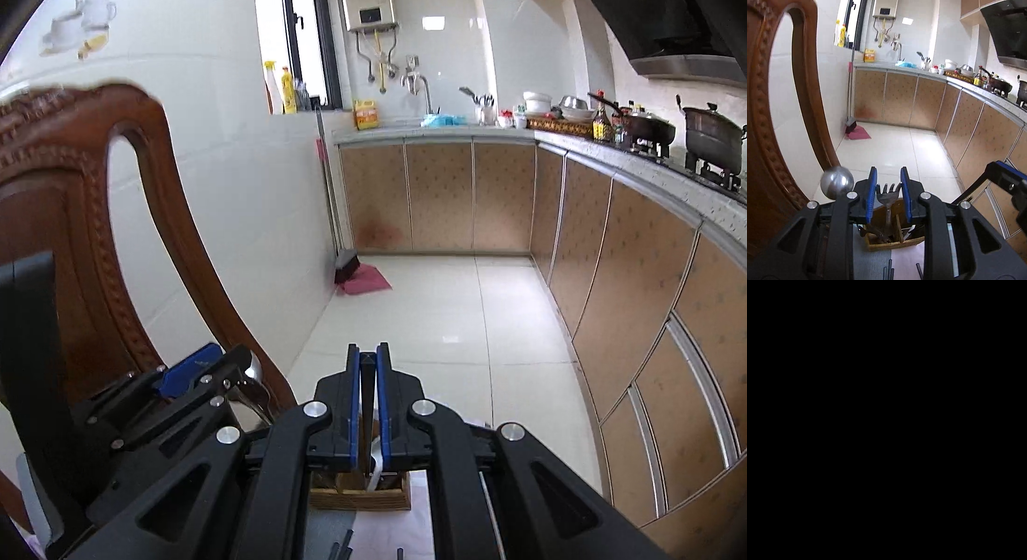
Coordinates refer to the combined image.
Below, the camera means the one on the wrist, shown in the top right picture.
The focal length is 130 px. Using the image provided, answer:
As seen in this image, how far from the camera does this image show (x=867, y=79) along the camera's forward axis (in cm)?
147.3

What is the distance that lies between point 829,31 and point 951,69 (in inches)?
54.62

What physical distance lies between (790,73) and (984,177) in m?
0.714

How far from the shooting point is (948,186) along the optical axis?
3.294ft

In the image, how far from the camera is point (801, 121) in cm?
61.7

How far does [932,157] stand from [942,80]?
94.7 cm

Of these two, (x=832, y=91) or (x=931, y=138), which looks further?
(x=931, y=138)

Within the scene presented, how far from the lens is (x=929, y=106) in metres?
1.611

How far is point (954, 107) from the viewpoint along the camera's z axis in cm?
124.3

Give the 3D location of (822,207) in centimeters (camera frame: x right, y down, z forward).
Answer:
(-4.2, 4.5, 7.2)

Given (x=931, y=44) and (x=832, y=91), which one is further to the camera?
(x=931, y=44)

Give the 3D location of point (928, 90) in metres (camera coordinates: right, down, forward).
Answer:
(0.517, -0.607, 1.503)

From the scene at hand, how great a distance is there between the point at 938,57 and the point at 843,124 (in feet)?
4.816

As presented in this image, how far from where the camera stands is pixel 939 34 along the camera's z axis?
1239 mm

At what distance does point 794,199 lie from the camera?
0.453ft

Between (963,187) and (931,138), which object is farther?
(931,138)

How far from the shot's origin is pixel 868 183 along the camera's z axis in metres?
0.094
